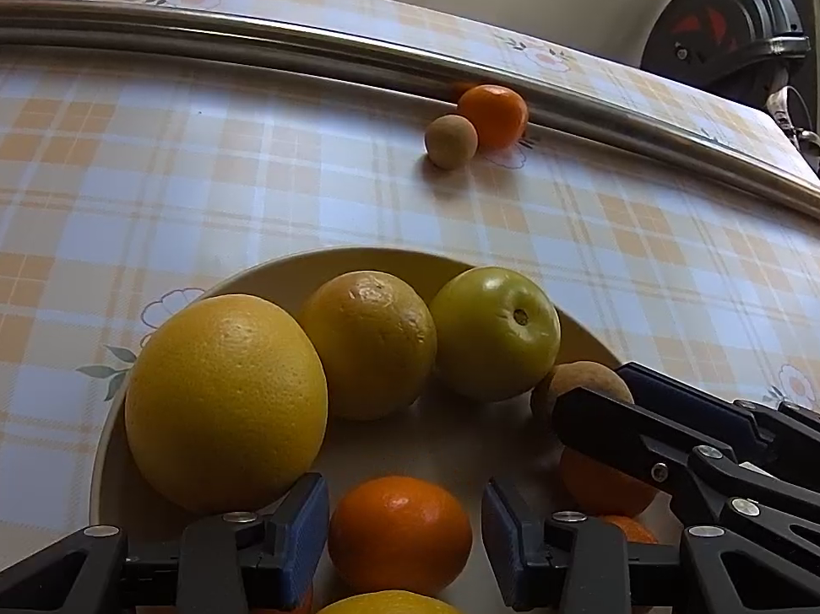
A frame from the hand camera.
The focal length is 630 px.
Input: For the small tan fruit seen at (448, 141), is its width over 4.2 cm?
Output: No
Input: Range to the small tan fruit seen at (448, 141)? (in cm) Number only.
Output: 30.3
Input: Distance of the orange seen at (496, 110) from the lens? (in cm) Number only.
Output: 31.9
